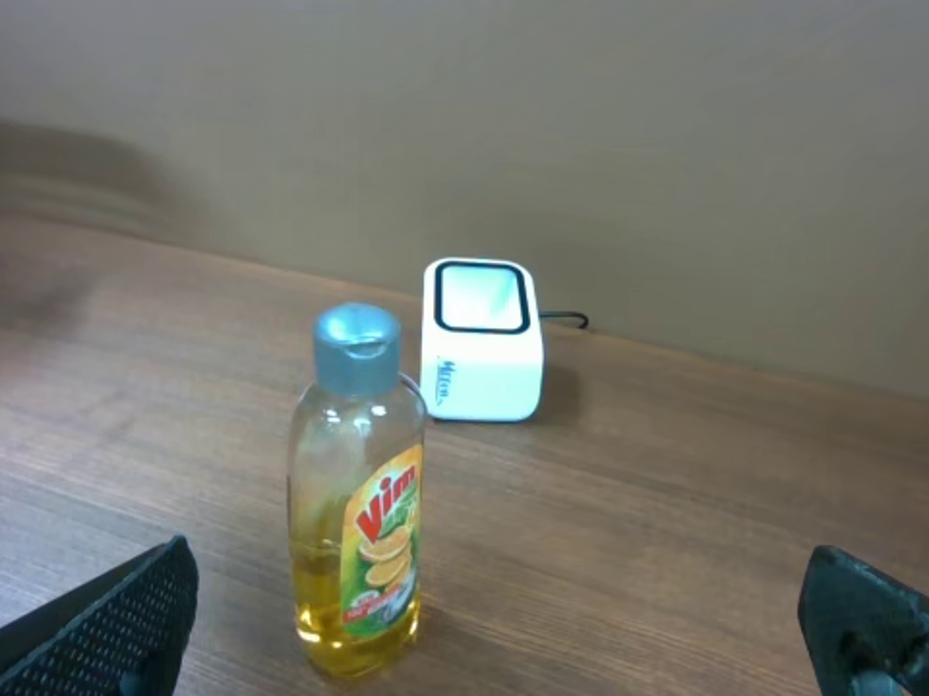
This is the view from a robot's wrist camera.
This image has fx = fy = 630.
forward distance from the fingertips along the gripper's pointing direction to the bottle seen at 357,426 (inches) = 4.9
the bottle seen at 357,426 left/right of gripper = left
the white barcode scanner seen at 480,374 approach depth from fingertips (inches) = 13.1
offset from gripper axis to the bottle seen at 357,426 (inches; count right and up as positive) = (-2.1, -2.0)
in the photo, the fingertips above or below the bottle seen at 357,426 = below
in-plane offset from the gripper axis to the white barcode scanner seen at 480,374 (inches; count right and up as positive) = (-0.6, -5.3)
